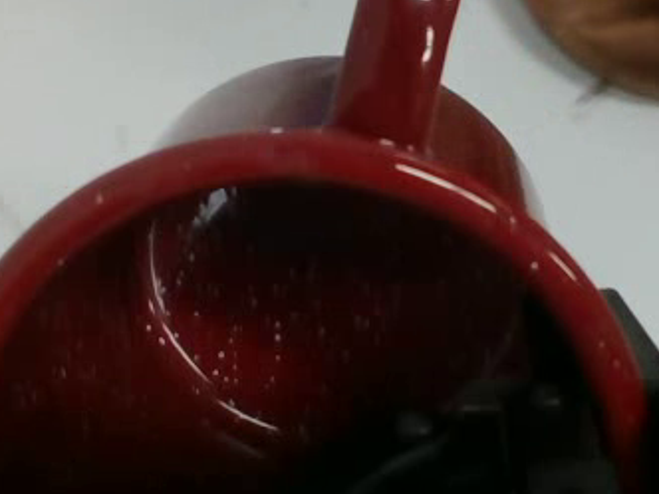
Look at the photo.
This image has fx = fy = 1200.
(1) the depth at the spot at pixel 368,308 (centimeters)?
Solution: 22.2cm
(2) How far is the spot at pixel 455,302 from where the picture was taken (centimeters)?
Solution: 21.9cm
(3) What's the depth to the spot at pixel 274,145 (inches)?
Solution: 5.7in
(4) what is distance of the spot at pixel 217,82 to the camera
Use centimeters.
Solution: 43.7cm
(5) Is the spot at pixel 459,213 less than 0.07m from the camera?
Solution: no
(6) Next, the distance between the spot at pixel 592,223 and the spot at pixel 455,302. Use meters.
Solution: 0.206m
